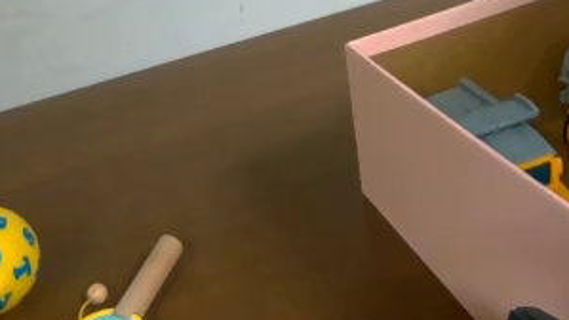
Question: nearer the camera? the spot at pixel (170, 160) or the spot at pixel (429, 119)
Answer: the spot at pixel (429, 119)

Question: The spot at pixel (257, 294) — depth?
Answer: about 0.339 metres

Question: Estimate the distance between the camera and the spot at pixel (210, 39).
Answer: about 0.616 metres

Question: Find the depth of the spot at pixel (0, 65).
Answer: about 0.563 metres

